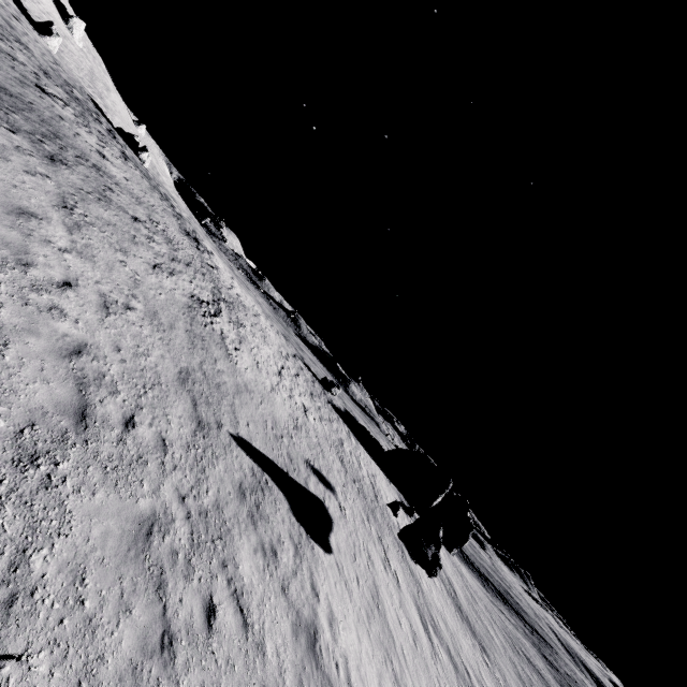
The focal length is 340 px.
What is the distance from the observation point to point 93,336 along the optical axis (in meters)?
8.30

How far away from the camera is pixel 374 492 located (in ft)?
94.9

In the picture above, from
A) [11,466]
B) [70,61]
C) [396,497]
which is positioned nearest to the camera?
[11,466]

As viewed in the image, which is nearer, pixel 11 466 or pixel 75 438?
pixel 11 466

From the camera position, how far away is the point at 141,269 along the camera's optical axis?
13102 millimetres

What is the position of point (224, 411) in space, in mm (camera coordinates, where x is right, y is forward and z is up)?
(-4327, 12531, -2487)

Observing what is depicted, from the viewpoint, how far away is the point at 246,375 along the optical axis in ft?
55.7

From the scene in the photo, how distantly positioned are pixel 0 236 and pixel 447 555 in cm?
5698

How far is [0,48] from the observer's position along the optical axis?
46.7ft

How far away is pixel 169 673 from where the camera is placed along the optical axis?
513 centimetres

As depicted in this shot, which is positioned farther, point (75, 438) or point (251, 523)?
point (251, 523)

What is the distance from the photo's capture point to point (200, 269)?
20422mm

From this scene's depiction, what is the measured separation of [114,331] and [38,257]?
2.30 meters

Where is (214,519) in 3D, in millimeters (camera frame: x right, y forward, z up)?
(-3133, 8320, -4251)

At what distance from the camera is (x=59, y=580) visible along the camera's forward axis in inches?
181

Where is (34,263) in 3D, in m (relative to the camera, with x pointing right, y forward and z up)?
(-7.10, 7.91, 1.84)

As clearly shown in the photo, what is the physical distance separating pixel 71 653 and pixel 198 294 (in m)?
15.0

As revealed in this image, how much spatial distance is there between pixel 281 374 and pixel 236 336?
553 centimetres

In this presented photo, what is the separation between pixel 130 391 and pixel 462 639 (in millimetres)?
33212

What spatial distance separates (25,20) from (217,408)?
168 ft

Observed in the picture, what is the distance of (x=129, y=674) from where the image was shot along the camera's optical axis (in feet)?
15.3

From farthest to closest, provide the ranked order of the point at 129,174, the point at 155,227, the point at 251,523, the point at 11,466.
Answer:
the point at 129,174, the point at 155,227, the point at 251,523, the point at 11,466
